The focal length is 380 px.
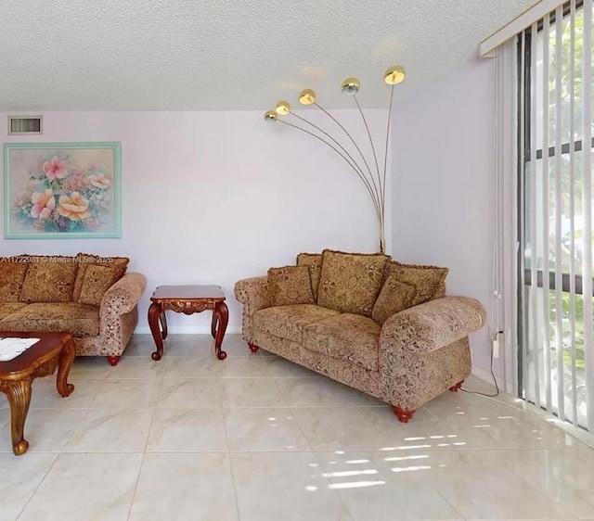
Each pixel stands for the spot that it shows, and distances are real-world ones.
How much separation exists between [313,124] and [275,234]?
1.22 metres

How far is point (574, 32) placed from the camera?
1979 millimetres

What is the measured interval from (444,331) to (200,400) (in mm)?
1549

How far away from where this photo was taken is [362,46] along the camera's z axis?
8.36ft

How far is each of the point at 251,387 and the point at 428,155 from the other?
245 centimetres

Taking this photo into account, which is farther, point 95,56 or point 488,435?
point 95,56

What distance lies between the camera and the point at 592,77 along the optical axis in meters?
1.91

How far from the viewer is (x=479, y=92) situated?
9.04ft

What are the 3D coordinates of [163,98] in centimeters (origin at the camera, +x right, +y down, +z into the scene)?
(-124, -151, 351)

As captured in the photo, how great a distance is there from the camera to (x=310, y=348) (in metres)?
2.65

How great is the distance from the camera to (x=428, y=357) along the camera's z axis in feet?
7.00

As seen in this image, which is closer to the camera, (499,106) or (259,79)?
(499,106)

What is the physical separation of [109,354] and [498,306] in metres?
2.93

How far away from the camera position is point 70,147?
3832mm

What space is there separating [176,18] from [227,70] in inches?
29.6

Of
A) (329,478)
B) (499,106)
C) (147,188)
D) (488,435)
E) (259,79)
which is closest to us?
(329,478)

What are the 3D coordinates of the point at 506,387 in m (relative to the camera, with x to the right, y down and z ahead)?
(1.41, 0.85, 2.53)

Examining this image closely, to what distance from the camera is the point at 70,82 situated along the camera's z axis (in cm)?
308

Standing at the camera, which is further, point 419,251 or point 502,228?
point 419,251

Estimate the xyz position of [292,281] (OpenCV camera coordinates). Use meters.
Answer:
(-0.04, 0.18, 3.31)

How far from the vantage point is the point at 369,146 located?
3.99 metres

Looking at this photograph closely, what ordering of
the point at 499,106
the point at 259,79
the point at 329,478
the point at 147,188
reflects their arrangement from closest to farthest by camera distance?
the point at 329,478, the point at 499,106, the point at 259,79, the point at 147,188

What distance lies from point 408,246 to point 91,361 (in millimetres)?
3019
